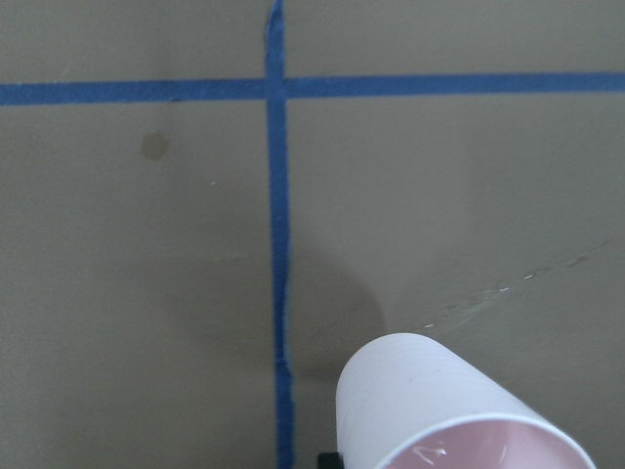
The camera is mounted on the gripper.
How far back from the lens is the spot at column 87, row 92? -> 237 mm
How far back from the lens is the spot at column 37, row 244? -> 242 mm
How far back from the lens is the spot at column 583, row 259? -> 259 mm
